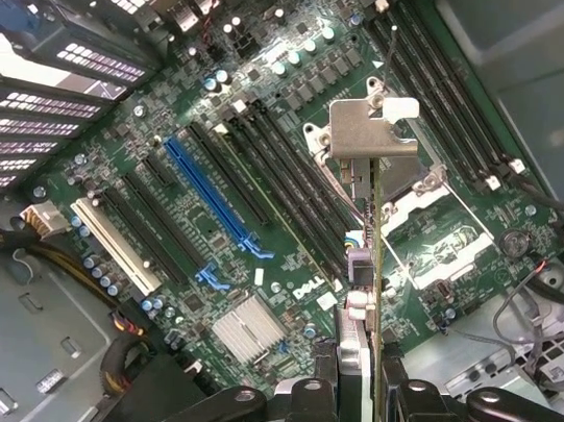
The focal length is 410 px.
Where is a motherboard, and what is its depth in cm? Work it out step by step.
Location: (210, 207)
Edge pixels: (188, 31), (411, 348)
Span in pixels = sqrt((411 - 188)^2 + (348 - 31)^2) = 388 px
Physical span: about 29.1 cm
Depth = focal length * physical span / span in pixels = 410 * 29.1 / 388 = 30.8 cm
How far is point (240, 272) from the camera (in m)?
0.322
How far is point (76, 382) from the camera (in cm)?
25.9
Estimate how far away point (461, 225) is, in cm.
31.6
